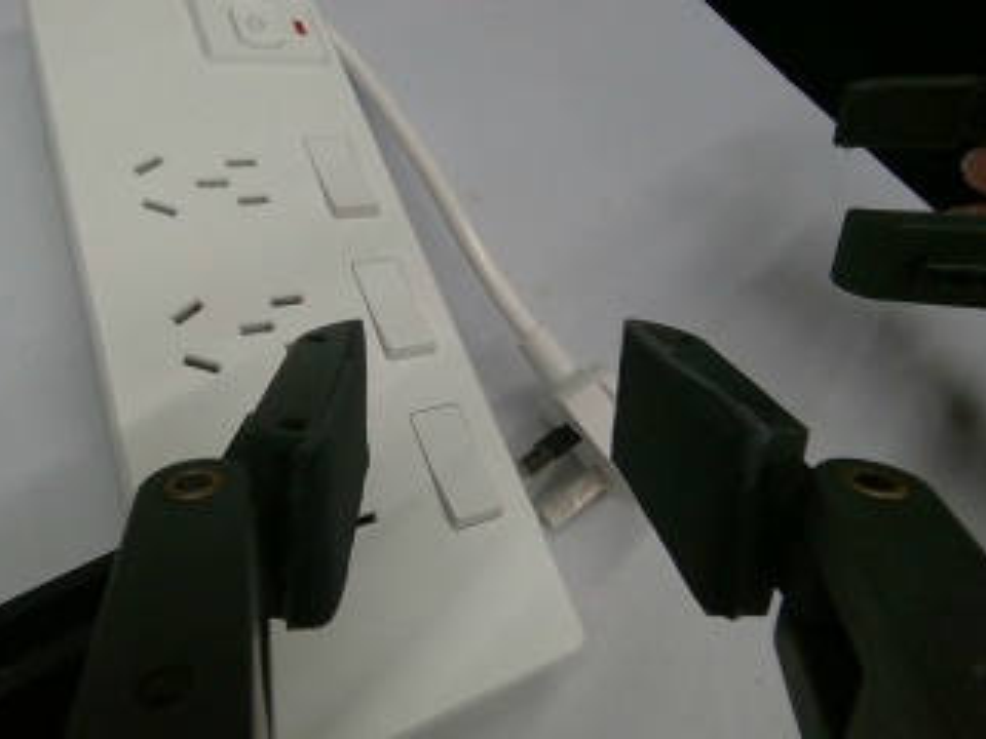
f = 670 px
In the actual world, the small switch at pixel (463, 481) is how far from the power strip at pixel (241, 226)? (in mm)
approx. 85 millimeters
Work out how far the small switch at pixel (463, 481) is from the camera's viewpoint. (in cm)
approx. 15.6 centimeters
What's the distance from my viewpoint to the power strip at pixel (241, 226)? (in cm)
approx. 16.9 centimeters
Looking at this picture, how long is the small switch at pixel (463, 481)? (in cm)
approx. 2.9 centimeters
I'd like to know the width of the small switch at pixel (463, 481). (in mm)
approx. 13 millimeters
